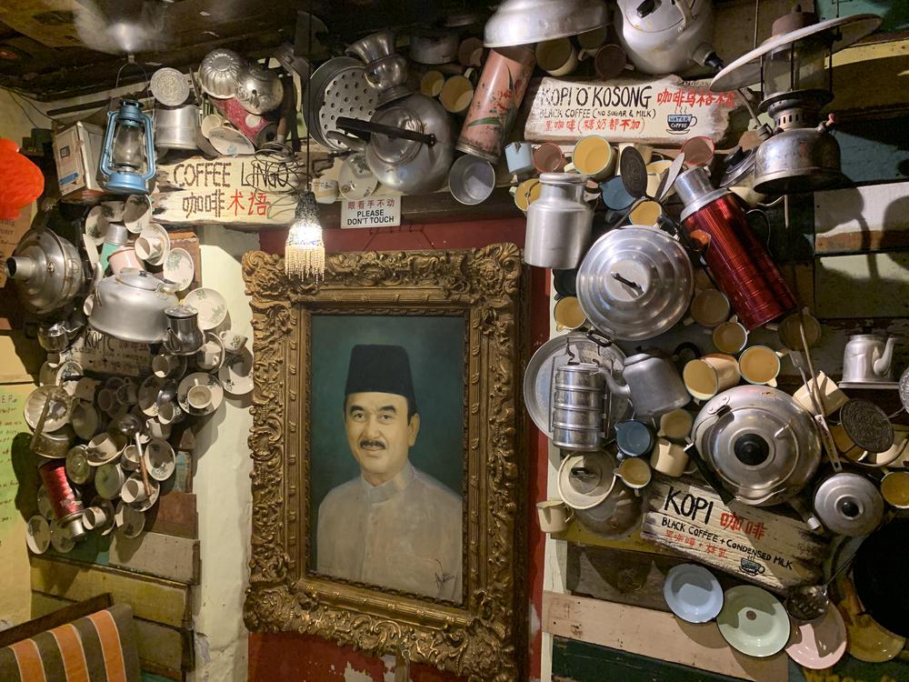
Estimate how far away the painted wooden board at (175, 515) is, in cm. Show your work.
Edge pixels: (146, 517), (197, 517)
Actual size ≈ 21.7 cm
Size in the image = 197 - 146 = 51 px
Focal length ≈ 590 px
Distance = focal length × actual size / size in the image = 590 × 21.7 / 51 = 251.0 cm
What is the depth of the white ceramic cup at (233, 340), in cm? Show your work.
Edge pixels: (219, 339), (248, 339)
Actual size ≈ 12.0 cm
Size in the image = 248 - 219 = 29 px
Distance = focal length × actual size / size in the image = 590 × 12.0 / 29 = 244.1 cm
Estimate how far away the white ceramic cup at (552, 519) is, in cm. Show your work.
Edge pixels: (537, 517), (572, 517)
Actual size ≈ 10.8 cm
Size in the image = 572 - 537 = 35 px
Distance = focal length × actual size / size in the image = 590 × 10.8 / 35 = 182.1 cm
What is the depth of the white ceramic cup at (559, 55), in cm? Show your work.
Edge pixels: (535, 56), (577, 56)
Actual size ≈ 13.0 cm
Size in the image = 577 - 535 = 42 px
Distance = focal length × actual size / size in the image = 590 × 13.0 / 42 = 182.6 cm
